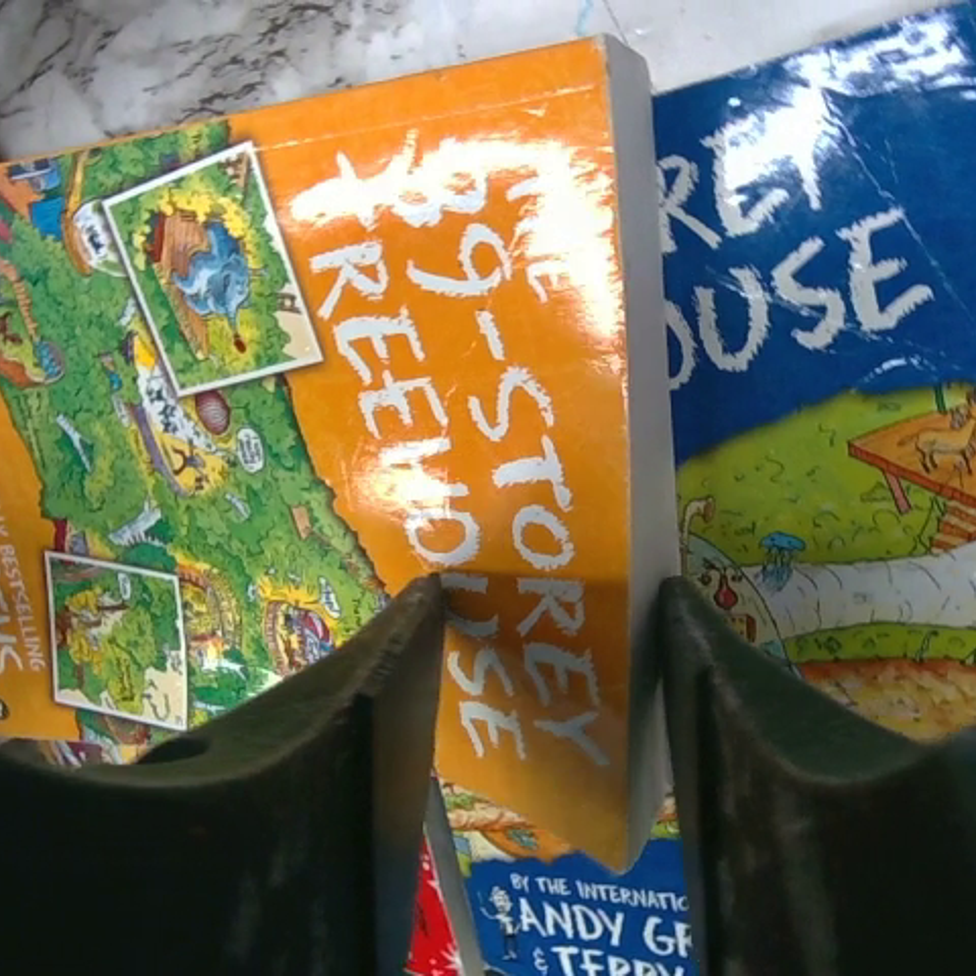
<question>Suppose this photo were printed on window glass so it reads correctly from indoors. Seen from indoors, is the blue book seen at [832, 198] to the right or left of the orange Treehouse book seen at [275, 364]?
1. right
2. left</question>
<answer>1. right</answer>
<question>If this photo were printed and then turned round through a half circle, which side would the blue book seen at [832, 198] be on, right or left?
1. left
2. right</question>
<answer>1. left</answer>
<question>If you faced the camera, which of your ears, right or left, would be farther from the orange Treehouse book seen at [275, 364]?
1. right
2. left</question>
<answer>2. left</answer>
